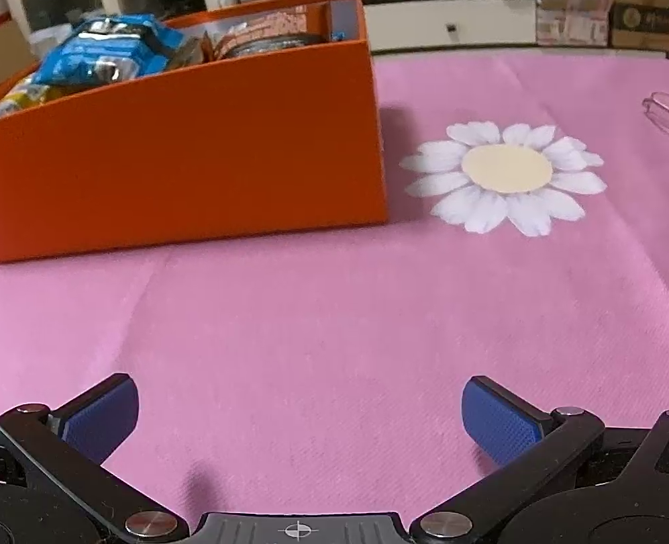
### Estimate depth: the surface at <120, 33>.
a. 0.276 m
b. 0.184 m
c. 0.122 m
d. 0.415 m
a.

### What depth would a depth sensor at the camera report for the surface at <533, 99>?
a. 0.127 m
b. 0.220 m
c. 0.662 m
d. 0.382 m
d.

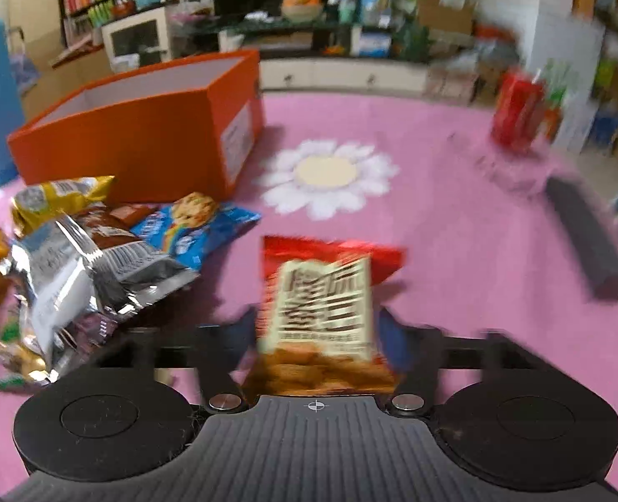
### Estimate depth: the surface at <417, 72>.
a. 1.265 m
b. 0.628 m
a.

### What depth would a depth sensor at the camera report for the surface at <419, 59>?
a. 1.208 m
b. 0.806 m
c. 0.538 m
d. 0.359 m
a.

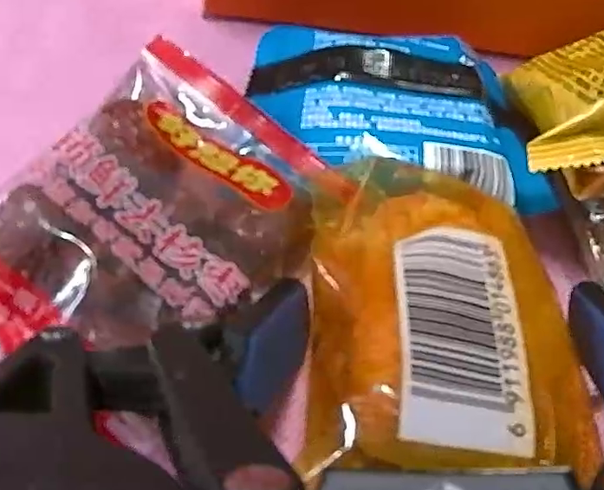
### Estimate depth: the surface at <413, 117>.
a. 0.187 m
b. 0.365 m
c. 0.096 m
a.

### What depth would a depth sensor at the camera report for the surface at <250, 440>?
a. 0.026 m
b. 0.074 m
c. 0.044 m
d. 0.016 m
b.

